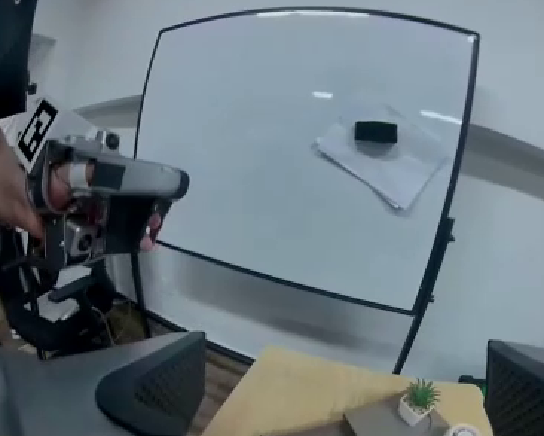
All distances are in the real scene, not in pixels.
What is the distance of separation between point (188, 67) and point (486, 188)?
4.097 feet

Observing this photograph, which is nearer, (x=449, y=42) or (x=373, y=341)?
(x=449, y=42)

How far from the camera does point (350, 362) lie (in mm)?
976

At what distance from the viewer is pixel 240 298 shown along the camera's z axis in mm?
1213

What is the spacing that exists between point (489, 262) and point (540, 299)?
1.271ft

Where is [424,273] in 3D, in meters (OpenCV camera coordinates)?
(0.428, 0.157, 0.525)

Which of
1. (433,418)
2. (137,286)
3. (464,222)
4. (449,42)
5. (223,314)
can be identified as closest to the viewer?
(433,418)

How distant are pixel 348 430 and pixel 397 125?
69.3cm

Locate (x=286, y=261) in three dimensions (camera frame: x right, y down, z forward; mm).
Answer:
(42, 138, 718)

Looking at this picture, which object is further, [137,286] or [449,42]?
[137,286]

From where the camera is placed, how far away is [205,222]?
84.0cm

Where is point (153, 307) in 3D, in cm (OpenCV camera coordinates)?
(-91.4, 63.3, 162.1)

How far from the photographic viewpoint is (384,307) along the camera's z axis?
23.39 inches

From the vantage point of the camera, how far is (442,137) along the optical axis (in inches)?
18.19

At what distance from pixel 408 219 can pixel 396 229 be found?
0.04 meters

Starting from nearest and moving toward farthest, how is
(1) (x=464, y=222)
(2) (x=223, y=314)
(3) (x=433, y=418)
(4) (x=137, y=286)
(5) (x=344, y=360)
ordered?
(3) (x=433, y=418) < (1) (x=464, y=222) < (5) (x=344, y=360) < (4) (x=137, y=286) < (2) (x=223, y=314)

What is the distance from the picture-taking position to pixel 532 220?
0.52 meters

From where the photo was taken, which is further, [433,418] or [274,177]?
[274,177]

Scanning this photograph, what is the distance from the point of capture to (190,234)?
34.81 inches

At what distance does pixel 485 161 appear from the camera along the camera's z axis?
61.0 cm

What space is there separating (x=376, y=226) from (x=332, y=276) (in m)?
0.21

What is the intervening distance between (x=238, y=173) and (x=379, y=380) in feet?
2.39

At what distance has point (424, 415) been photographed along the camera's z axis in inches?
10.63
